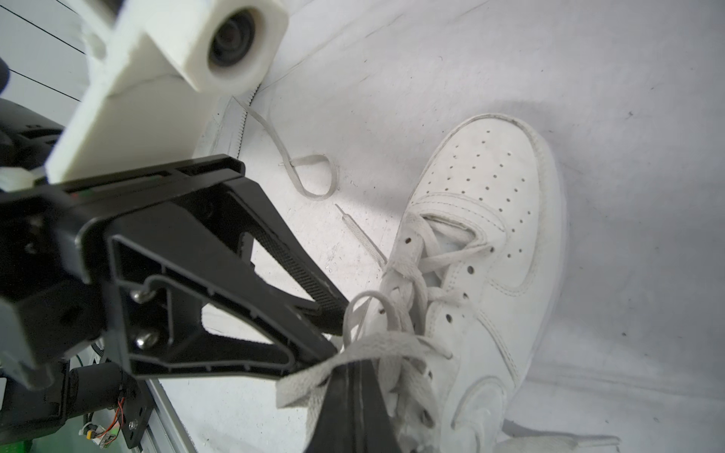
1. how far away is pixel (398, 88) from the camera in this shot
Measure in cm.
25.3 centimetres.
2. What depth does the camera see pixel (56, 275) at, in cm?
7.1 centimetres.
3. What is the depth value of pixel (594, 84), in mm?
170 millimetres.
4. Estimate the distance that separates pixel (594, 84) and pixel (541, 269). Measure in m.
0.133 metres.
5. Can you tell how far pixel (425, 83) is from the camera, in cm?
23.8 centimetres.
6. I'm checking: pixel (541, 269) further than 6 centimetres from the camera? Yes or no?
Yes.
